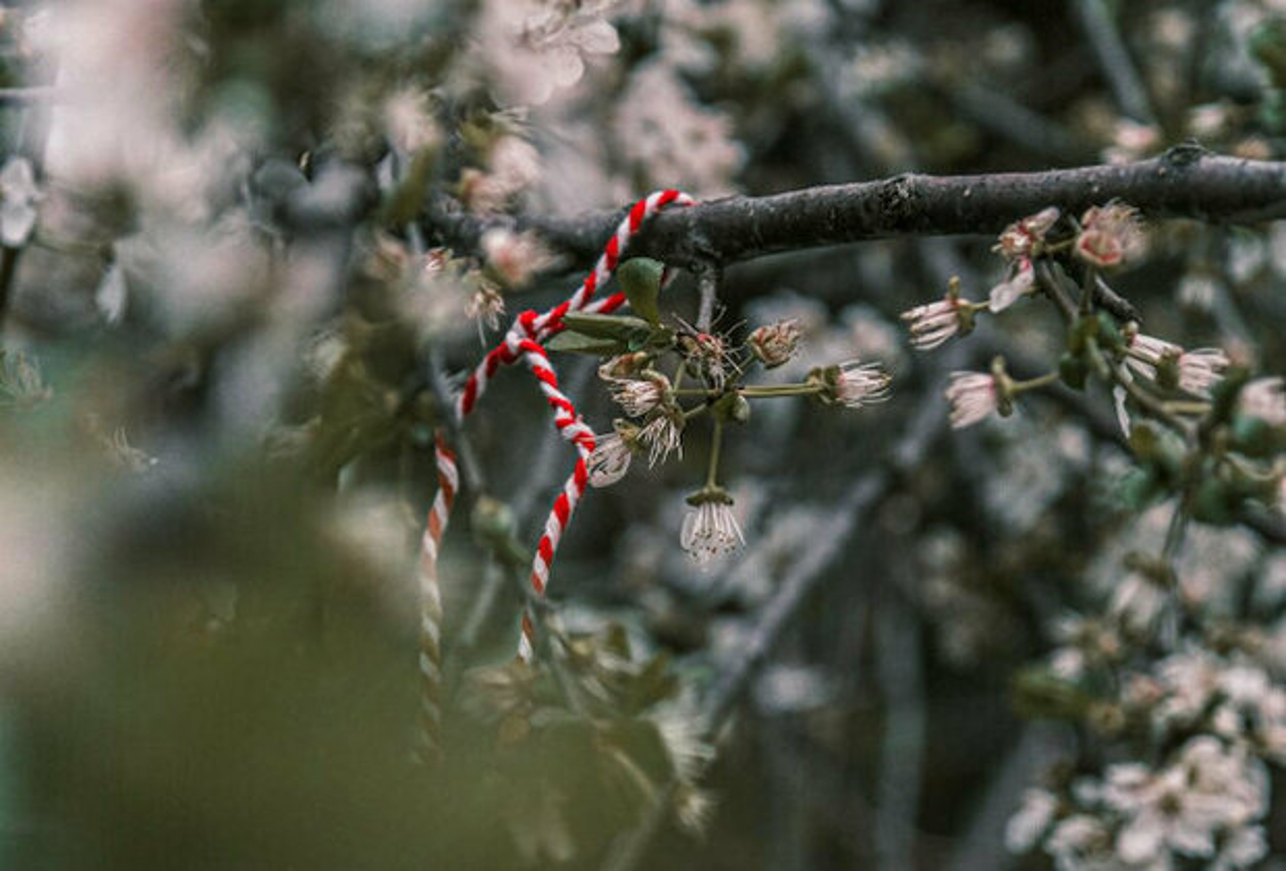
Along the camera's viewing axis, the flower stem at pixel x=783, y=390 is 29.8 cm out.
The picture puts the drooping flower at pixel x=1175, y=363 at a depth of 30.4 cm.
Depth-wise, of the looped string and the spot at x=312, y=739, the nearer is the spot at x=312, y=739.
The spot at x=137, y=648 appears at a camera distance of 18.8 cm.
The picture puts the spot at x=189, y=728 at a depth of 18.6 cm.
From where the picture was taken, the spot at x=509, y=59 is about 34.7 cm away.
